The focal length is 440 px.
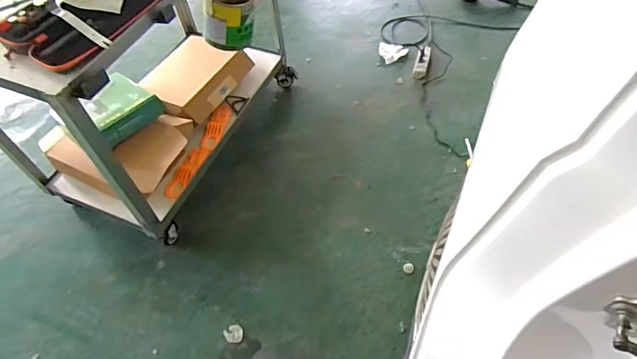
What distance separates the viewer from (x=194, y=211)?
4.874 ft

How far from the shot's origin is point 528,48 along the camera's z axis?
781 millimetres

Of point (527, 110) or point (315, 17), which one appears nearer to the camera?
point (527, 110)

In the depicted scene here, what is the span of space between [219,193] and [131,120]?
0.39 meters

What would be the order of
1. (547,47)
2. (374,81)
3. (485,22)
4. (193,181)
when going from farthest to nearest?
(485,22)
(374,81)
(193,181)
(547,47)

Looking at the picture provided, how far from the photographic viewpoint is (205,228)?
150.0 centimetres

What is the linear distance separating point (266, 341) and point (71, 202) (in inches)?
32.50

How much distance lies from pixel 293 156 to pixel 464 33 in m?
0.99

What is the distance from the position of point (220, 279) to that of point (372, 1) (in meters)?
1.62

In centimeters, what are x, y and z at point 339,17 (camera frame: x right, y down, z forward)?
(10.4, -80.5, 213.8)

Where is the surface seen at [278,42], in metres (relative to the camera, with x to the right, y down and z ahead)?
(-0.168, -0.575, 1.802)

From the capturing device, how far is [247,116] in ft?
5.48

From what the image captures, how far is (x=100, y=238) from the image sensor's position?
1.49 meters

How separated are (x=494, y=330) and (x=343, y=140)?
1256 millimetres

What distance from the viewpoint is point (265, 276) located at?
139.0 centimetres

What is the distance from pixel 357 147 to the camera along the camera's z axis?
1667 millimetres

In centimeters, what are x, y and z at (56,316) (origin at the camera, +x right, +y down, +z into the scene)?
(-79.7, 41.5, 132.1)

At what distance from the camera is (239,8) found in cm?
127.0

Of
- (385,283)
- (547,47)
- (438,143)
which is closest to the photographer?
(547,47)

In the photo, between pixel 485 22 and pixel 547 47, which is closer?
pixel 547 47

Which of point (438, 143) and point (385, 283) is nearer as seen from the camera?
point (385, 283)

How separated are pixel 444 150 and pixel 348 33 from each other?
770mm

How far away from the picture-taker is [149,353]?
50.00 inches
